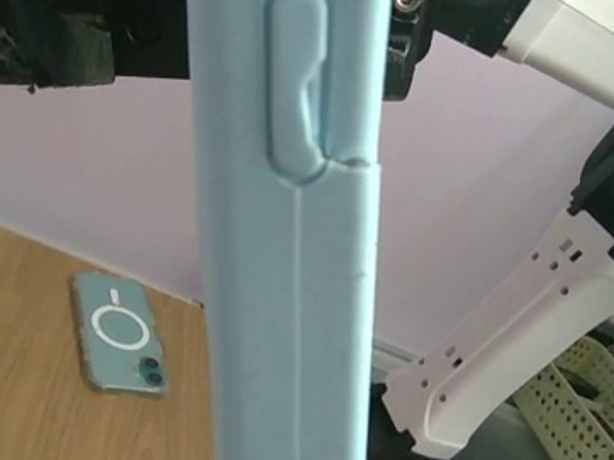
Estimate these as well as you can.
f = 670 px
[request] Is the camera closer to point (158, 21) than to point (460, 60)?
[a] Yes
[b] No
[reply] a
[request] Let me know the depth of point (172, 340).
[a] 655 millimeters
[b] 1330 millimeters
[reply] a
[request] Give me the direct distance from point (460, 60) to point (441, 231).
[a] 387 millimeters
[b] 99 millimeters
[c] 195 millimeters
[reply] c
